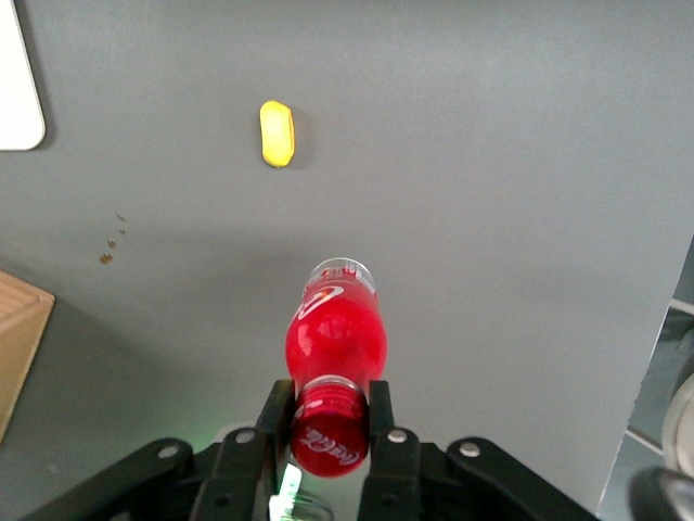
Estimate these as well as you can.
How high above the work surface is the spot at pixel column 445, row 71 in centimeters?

Its height is 0.0 centimeters.

